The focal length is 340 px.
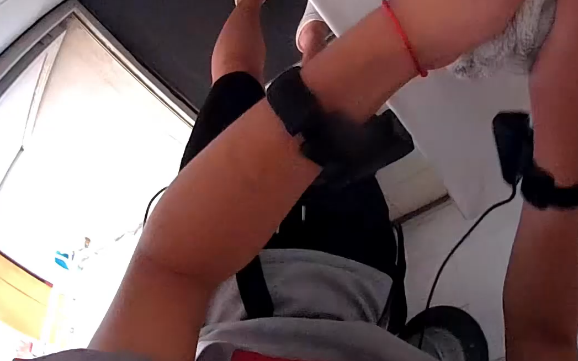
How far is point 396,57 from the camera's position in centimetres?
16.8

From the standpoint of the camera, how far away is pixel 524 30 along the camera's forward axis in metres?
0.14

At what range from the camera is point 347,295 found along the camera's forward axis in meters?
0.40

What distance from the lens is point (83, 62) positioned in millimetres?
1097

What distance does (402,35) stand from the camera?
15.7 centimetres

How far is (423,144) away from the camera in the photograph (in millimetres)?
368

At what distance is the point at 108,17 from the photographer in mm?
1043

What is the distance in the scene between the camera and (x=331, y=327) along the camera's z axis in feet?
1.02
